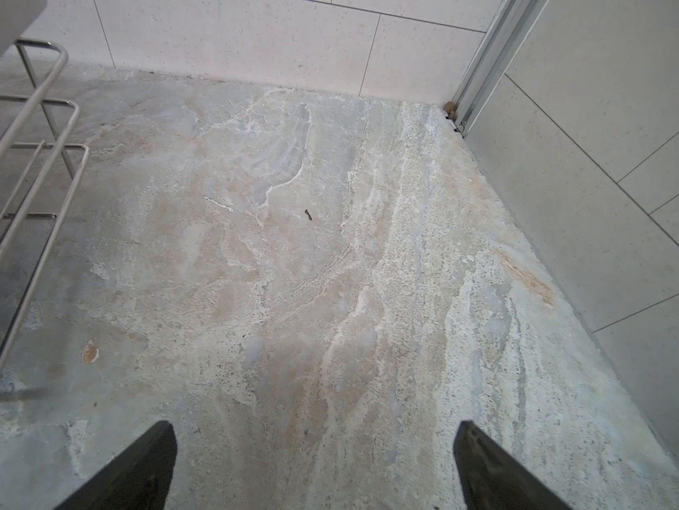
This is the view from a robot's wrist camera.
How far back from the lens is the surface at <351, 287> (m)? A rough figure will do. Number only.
0.21
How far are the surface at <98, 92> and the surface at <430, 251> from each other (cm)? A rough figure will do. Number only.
35
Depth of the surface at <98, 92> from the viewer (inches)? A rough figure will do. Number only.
11
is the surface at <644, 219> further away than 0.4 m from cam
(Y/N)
N
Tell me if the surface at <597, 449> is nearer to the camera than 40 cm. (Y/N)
Y
